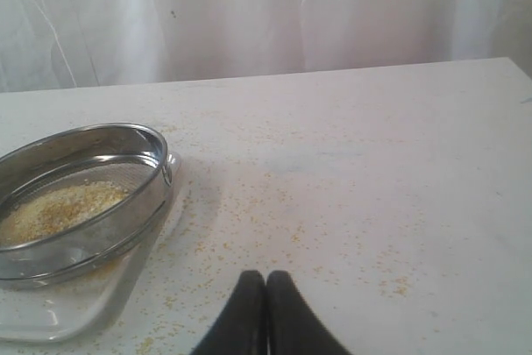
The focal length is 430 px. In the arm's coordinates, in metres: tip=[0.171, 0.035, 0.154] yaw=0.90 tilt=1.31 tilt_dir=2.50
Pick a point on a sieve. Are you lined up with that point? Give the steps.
Sieve: pixel (69, 199)
Where the gripper would land if it went straight down: below the image
Gap right in the image ~ -0.199 m
Gap up in the image ~ 0.267 m
Image right, in the arm's axes = (cos(yaw), sin(yaw)) = (cos(0.90), sin(0.90)) = (0.622, 0.783)
Image up, in the arm's axes = (-sin(yaw), cos(yaw)) = (-0.783, 0.622)
Move = gap right * image right + gap up * image up = -0.199 * (0.622, 0.783) + 0.267 * (-0.783, 0.622) = (-0.333, 0.010) m
Goal = tip + move = (0.171, 0.035) + (-0.333, 0.010) = (-0.162, 0.045) m
Distance to move = sqrt((-0.333)**2 + 0.010**2) = 0.333 m
Lined up (within 0.02 m)? 0.333 >= 0.02, so no
